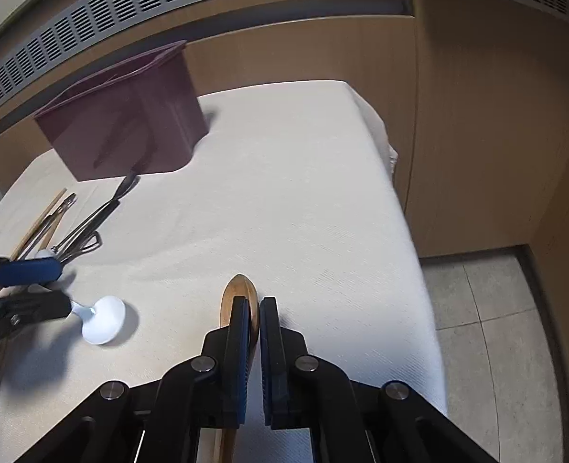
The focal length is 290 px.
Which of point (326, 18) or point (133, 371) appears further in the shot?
point (326, 18)

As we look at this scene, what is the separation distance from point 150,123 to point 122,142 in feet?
0.14

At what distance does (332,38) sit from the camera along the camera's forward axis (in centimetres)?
31.4

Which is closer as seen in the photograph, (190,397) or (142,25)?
(190,397)

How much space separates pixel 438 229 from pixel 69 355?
0.63 metres

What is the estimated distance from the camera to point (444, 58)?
1.021 feet

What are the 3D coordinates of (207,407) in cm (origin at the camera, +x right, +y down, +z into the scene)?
(-1.9, 4.6, 6.5)

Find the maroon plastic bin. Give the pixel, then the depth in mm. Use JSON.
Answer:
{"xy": [131, 129], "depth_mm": 226}

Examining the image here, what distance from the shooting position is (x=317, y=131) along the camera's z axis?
0.872ft

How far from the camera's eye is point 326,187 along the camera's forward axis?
21.0 cm

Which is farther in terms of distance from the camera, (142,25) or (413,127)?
(413,127)

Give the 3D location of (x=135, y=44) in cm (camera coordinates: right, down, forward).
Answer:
(-20.0, -26.2, 31.0)

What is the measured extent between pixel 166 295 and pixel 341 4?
1.224 feet

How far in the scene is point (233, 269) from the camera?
6.85 inches

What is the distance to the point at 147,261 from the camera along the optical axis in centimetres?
18.8

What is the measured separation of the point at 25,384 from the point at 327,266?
22.7 centimetres

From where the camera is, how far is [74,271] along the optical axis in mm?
193

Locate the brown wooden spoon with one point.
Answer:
[238,293]

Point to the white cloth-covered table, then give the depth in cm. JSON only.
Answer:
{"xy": [303, 192], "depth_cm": 21.0}

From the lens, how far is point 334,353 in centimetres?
13.2
